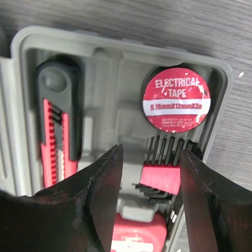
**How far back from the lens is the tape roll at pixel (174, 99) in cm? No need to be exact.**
14 centimeters.

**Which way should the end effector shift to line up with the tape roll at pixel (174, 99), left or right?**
Right.

